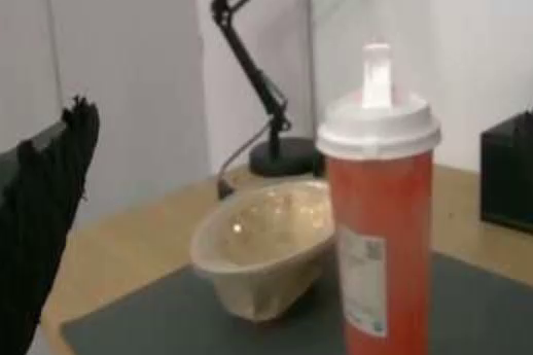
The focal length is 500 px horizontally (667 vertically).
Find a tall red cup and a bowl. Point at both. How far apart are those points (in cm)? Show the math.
Tall red cup: pixel (378, 134), depth ≈ 33.5 cm
Bowl: pixel (258, 232), depth ≈ 61.4 cm
Difference across the image ≈ 12.7 cm
Depth difference = 61.4 - 33.5 = 27.9 cm
Straight-line distance = sqrt(difference across the image^2 + depth difference^2) = sqrt(12.7^2 + 27.9^2) = 30.7 cm
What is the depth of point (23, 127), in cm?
113.0
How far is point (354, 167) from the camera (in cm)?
33.7
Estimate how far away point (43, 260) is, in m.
0.10
